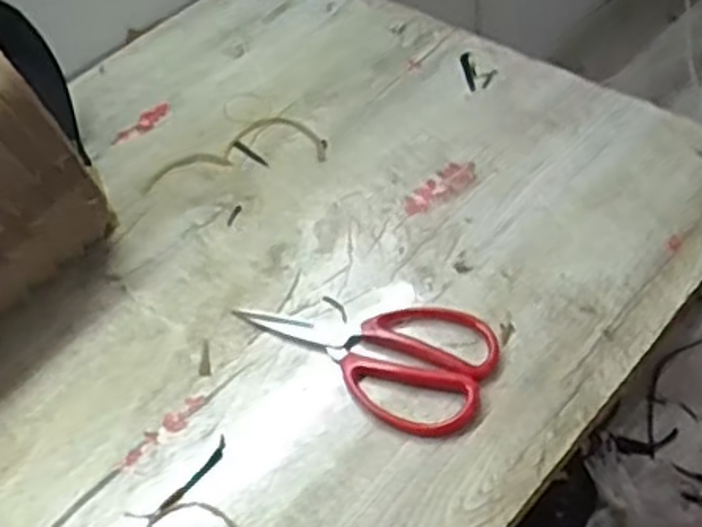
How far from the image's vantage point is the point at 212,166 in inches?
31.42

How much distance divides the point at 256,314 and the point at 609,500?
0.54 meters

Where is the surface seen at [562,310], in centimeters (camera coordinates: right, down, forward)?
(15.0, 3.3, 63.7)

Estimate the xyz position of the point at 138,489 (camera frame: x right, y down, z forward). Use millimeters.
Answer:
(-134, 143, 578)

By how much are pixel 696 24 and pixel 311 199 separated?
1.24 meters

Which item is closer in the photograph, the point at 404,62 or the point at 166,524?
the point at 166,524

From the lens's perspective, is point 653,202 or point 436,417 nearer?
point 436,417

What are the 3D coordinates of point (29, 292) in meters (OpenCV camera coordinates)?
(-0.238, 0.022, 0.685)

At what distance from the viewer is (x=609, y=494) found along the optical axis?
3.276 ft

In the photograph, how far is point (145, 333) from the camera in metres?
0.67

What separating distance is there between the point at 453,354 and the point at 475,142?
0.24m

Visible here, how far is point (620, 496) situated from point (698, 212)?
0.43m

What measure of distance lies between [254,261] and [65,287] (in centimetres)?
14.6

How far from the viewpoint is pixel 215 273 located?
710mm

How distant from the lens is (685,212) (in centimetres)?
69.0

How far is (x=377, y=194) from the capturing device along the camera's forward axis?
0.75 m

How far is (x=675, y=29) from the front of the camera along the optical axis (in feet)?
5.88

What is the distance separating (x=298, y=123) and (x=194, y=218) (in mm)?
138

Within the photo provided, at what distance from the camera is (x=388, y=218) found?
72.6 centimetres

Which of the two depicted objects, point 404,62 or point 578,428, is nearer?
point 578,428

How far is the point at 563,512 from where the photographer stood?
1057 mm

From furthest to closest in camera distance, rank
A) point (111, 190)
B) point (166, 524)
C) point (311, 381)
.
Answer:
1. point (111, 190)
2. point (311, 381)
3. point (166, 524)

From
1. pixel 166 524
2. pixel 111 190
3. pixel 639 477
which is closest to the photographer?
pixel 166 524
